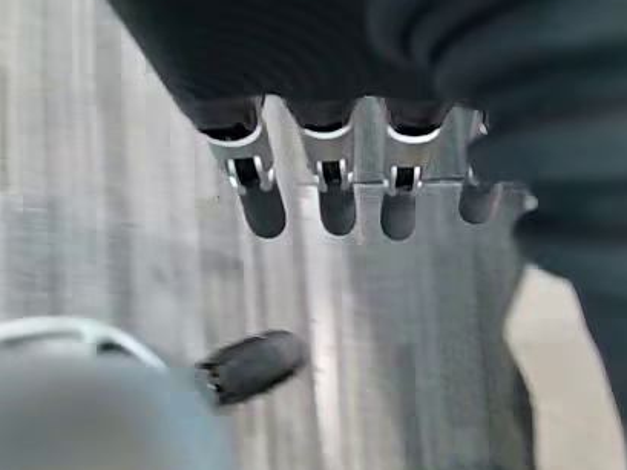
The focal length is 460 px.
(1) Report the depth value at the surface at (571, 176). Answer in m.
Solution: 0.057 meters.
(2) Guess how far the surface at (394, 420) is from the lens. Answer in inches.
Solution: 21.8 inches.
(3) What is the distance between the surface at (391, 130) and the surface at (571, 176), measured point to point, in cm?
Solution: 8.3 centimeters.
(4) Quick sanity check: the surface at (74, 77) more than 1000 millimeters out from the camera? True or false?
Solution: False.
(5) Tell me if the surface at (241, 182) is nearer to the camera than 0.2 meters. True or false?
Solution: True.
